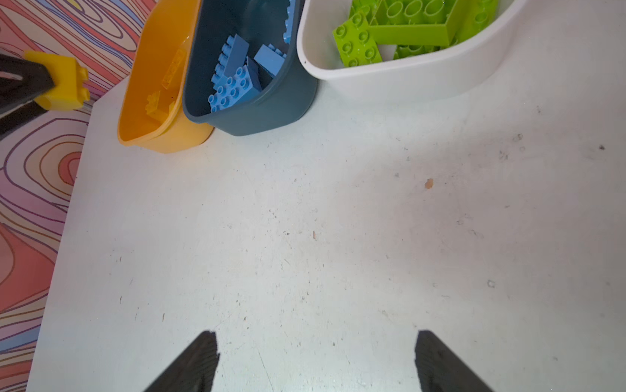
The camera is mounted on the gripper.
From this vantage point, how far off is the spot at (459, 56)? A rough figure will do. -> 15 cm
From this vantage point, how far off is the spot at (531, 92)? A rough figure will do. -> 18 cm
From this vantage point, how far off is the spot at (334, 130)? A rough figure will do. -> 26 cm
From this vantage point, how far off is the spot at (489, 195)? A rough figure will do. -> 18 cm
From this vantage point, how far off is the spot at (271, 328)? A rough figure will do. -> 24 cm
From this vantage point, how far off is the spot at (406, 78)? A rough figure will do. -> 18 cm
